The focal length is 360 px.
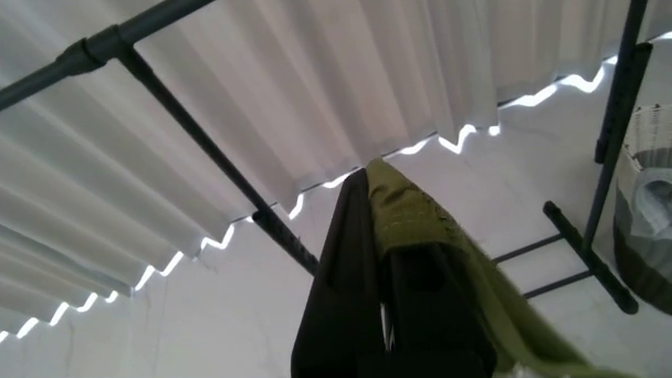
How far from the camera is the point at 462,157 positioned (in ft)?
5.01

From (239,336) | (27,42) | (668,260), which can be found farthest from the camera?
(239,336)

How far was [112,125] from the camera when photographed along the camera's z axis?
1283mm

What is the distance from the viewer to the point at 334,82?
52.43 inches

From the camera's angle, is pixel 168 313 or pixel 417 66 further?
pixel 168 313

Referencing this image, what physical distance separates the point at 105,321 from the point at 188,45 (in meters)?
1.45

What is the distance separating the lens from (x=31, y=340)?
1894mm

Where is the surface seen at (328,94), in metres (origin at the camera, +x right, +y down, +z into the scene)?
(-0.024, -0.355, 1.338)

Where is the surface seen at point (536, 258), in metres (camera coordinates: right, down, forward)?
(0.663, 0.228, 1.163)

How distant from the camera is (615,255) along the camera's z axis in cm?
104.2

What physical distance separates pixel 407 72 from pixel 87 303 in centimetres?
197.2

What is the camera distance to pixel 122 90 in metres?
1.18

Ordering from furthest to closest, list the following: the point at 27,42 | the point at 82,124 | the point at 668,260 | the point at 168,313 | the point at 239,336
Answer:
the point at 168,313 → the point at 239,336 → the point at 82,124 → the point at 27,42 → the point at 668,260

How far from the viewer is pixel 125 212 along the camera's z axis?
1.50 metres

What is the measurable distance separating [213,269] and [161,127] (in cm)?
72.1

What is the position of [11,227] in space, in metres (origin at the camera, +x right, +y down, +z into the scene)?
(-1.279, 0.151, 1.410)

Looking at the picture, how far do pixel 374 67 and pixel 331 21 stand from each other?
23.9 cm

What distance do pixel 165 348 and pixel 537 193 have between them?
5.377 ft

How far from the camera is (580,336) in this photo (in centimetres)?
99.6

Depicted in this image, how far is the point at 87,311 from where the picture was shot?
1.86 meters

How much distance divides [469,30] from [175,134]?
1130 millimetres

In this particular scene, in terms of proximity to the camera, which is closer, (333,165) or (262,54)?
(262,54)
